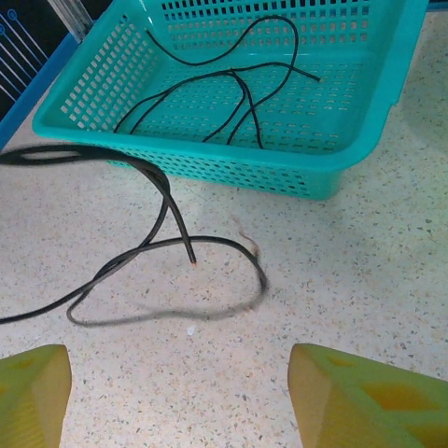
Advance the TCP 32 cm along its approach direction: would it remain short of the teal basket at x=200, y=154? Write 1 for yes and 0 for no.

0

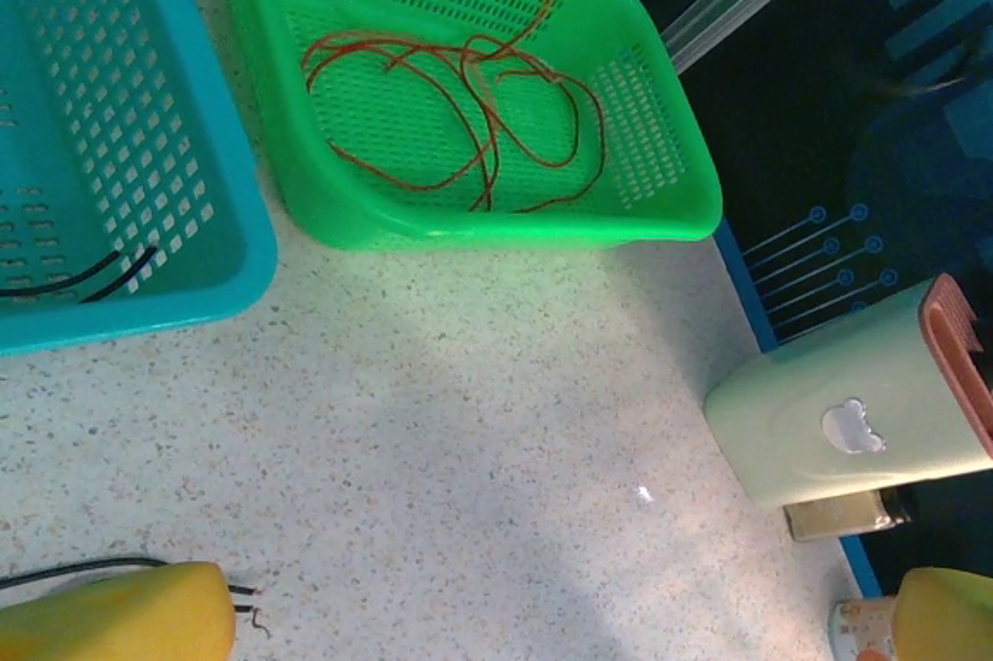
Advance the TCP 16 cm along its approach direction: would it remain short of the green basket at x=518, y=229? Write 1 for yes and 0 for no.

1

